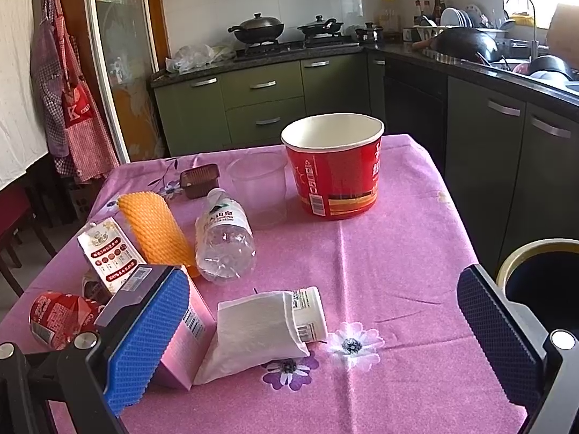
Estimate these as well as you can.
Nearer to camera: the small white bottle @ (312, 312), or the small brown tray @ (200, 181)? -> small white bottle
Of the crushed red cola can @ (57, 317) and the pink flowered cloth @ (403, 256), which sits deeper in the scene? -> pink flowered cloth
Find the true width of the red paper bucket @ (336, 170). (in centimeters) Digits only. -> 10.7
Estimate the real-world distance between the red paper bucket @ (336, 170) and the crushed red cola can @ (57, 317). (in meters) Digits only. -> 0.340
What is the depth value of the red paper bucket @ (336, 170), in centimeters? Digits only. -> 37.8
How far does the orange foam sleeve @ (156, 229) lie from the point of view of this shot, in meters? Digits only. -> 0.339
